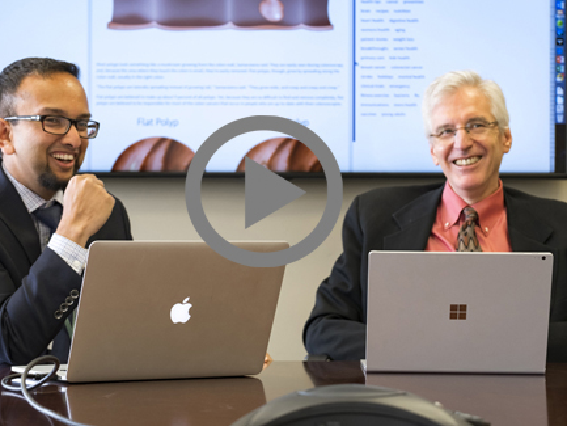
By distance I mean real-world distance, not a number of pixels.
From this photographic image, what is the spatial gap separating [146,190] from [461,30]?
4.47ft

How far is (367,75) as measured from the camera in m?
2.54

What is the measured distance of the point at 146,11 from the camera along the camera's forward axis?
2.51 meters

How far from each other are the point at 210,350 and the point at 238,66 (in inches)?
63.6

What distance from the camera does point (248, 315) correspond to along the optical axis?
3.70 ft

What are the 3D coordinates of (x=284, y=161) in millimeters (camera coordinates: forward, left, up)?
(2523, -5, 196)

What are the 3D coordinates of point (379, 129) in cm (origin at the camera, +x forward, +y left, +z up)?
(253, -36, 32)

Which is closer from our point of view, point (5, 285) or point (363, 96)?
point (5, 285)

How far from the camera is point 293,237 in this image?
259 cm

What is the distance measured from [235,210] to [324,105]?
53cm

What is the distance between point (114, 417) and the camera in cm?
86

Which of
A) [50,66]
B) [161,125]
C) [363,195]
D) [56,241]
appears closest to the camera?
[56,241]

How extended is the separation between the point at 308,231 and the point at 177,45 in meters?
0.88

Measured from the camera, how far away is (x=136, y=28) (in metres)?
2.51

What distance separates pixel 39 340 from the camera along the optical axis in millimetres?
1324

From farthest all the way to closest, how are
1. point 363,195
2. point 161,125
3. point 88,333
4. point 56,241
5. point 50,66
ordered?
point 161,125, point 363,195, point 50,66, point 56,241, point 88,333

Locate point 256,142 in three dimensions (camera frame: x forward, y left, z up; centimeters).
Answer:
(253, 11, 27)

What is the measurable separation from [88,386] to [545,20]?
2.22 meters

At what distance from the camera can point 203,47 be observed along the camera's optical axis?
2.52m

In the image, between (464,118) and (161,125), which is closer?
(464,118)

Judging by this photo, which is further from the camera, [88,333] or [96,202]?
[96,202]

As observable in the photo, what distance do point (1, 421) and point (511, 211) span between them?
156cm

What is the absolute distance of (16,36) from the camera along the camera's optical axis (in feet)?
8.17
